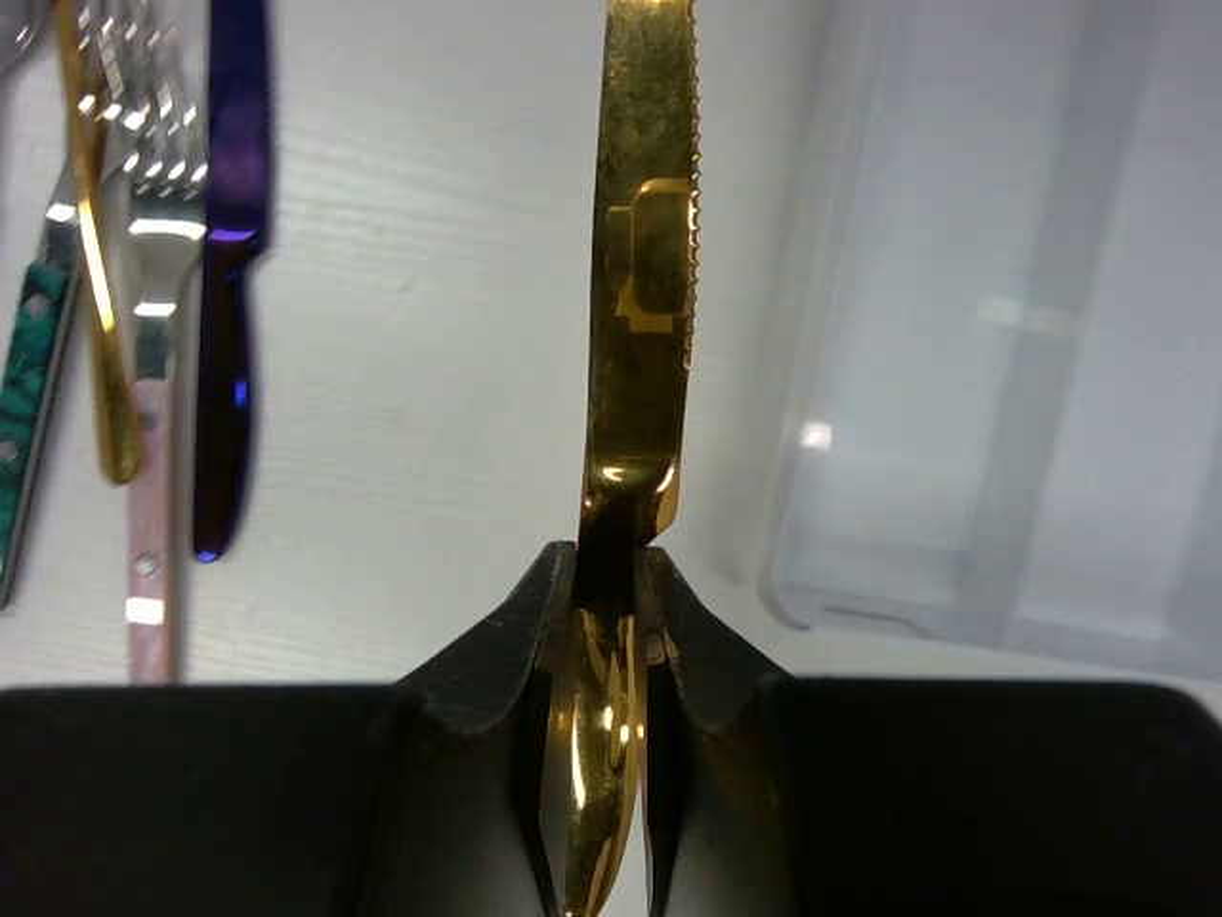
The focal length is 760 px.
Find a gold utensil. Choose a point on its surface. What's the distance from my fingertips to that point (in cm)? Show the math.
Where the fingertips would meet: pixel (604, 561), depth ≈ 14.9 cm
Gold utensil: pixel (646, 191), depth ≈ 11.4 cm
Forward = object depth - fingertip depth = 11.4 - 14.9 = -3.5 cm
Right of the fingertips ≈ 0.6 cm
Down from the fingertips ≈ -6.1 cm
Total distance = sqrt(forward^2 + right^2 + down^2) = sqrt((-3.5)^2 + 0.6^2 + (-6.1)^2) = 7.1 cm
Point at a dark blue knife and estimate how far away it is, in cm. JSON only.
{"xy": [239, 77], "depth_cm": 22.6}
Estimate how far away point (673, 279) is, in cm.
11.5
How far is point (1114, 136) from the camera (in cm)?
23.9
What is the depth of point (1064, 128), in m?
0.237
